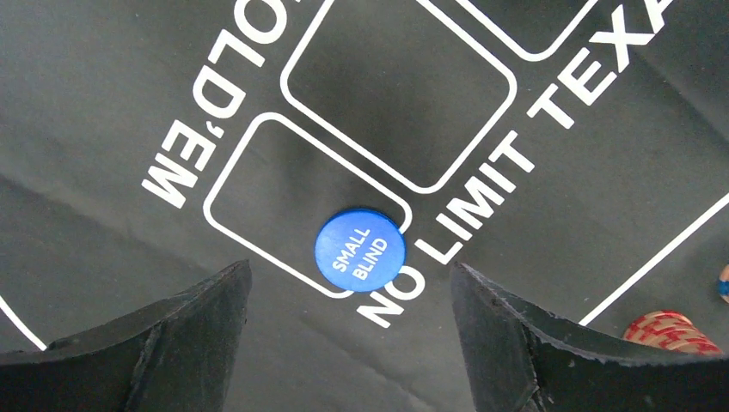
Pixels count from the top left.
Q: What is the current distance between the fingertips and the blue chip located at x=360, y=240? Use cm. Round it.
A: 5 centimeters
